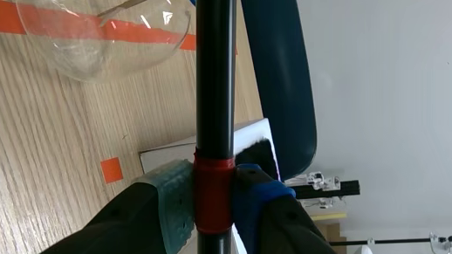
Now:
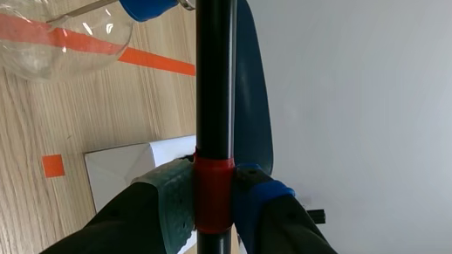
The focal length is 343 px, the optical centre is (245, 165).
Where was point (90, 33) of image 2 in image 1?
[146, 24]
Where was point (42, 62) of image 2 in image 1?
[92, 58]
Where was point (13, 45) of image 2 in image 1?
[63, 43]
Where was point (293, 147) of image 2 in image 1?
[326, 119]
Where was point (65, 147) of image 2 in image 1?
[121, 148]
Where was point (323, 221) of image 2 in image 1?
[357, 192]
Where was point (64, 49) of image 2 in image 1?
[113, 41]
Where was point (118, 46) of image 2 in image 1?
[177, 36]
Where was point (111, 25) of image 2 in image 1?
[170, 14]
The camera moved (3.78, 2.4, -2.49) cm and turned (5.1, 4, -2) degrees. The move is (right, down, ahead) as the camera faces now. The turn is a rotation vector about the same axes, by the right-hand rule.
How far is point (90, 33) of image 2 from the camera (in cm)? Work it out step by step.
Match in image 1: (146, 24)
Lens distortion: small
Corrected for the turn = (146, 24) rotated by (-5.1, -4, 2) degrees = (128, 52)
Parallax in x = 128 - 90 = 38 px
Pixels from centre = 128 - 245 = -117 px
Depth = (focal length · move right - pixels from centre · move ahead) / parallax = (343 · 3.78 - (-117) · (-2.49)) / 38 = (1296.54 - 291.33) / 38 = 1005.21 / 38 = 26.5 cm
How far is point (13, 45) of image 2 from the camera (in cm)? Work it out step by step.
Match in image 1: (63, 43)
Lens distortion: too large to triangulate
Depth ≈ 26.8 cm
